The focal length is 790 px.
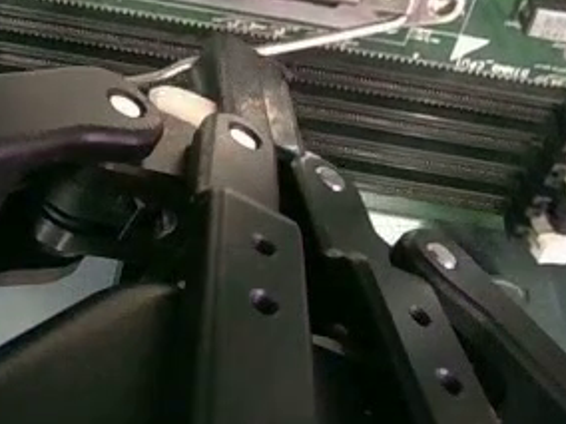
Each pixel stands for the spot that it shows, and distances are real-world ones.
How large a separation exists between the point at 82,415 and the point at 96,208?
0.139 ft

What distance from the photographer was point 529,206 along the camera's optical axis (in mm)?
195

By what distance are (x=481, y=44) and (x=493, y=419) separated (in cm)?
10.8

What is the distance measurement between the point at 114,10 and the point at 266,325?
113 mm

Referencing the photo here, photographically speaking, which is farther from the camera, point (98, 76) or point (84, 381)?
point (98, 76)

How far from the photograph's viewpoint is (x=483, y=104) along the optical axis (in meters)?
0.19

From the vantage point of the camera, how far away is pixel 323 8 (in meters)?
0.17

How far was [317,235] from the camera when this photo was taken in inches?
4.37

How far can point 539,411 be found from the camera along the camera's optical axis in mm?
105

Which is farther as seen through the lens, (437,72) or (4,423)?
(437,72)

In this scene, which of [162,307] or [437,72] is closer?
[162,307]

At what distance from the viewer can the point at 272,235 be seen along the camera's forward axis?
9.7 centimetres

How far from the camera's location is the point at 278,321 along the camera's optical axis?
0.271ft

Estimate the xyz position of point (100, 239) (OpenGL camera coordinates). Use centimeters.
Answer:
(-2.5, -0.4, -10.9)

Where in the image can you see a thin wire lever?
(345,34)

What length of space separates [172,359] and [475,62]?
0.12 m

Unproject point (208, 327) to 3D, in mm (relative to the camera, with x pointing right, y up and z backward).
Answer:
(-7, -11, -77)

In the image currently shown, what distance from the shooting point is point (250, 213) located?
98 millimetres
